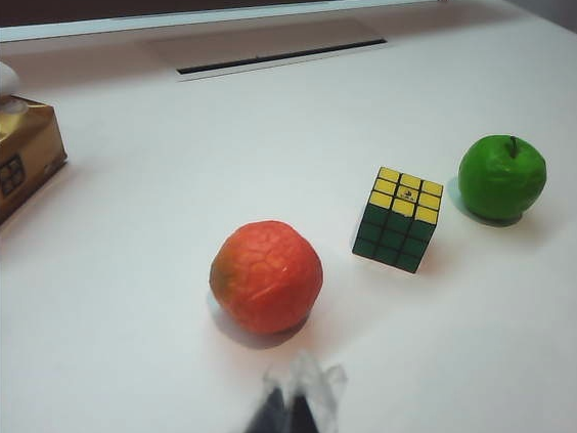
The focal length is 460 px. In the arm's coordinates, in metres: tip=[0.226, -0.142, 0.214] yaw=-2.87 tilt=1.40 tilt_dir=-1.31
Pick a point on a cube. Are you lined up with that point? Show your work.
Cube: at (400, 214)
Going straight down, the gripper lands: below the picture
Gap right in the picture ≈ 0.075 m
Gap up in the picture ≈ 0.239 m
Picture right, in the arm's axes = (cos(yaw), sin(yaw)) = (cos(-2.87), sin(-2.87)) = (-0.963, -0.268)
Picture up, in the arm's axes = (-sin(yaw), cos(yaw)) = (0.268, -0.963)
Move = gap right * picture right + gap up * picture up = 0.075 * (-0.963, -0.268) + 0.239 * (0.268, -0.963) = (-0.008, -0.250) m
New position = tip + move = (0.226, -0.142) + (-0.008, -0.250) = (0.218, -0.392) m
Distance to move = sqrt((-0.008)^2 + (-0.250)^2) = 0.250 m
Lined up (within 0.02 m)? 0.250 >= 0.02, so no
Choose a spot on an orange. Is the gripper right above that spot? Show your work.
Orange: at (266, 268)
Going straight down, the gripper lands: below the picture
Gap right in the picture ≈ -0.019 m
Gap up in the picture ≈ 0.155 m
Picture right, in the arm's axes = (cos(yaw), sin(yaw)) = (cos(-2.87), sin(-2.87)) = (-0.963, -0.268)
Picture up, in the arm's axes = (-sin(yaw), cos(yaw)) = (0.268, -0.963)
Move = gap right * picture right + gap up * picture up = -0.019 * (-0.963, -0.268) + 0.155 * (0.268, -0.963) = (0.060, -0.144) m
New position = tip + move = (0.226, -0.142) + (0.060, -0.144) = (0.286, -0.286) m
Distance to move = sqrt(0.060^2 + (-0.144)^2) = 0.156 m
Lined up (within 0.02 m)? 0.156 >= 0.02, so no
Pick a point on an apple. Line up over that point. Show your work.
Apple: at (502, 171)
Going straight down, the gripper lands: below the picture
Gap right in the picture ≈ 0.176 m
Gap up in the picture ≈ 0.314 m
Picture right, in the arm's axes = (cos(yaw), sin(yaw)) = (cos(-2.87), sin(-2.87)) = (-0.963, -0.268)
Picture up, in the arm's axes = (-sin(yaw), cos(yaw)) = (0.268, -0.963)
Move = gap right * picture right + gap up * picture up = 0.176 * (-0.963, -0.268) + 0.314 * (0.268, -0.963) = (-0.085, -0.350) m
New position = tip + move = (0.226, -0.142) + (-0.085, -0.350) = (0.141, -0.492) m
Distance to move = sqrt((-0.085)^2 + (-0.350)^2) = 0.360 m
Lined up to begin with (within 0.02 m)? 0.360 >= 0.02, so no
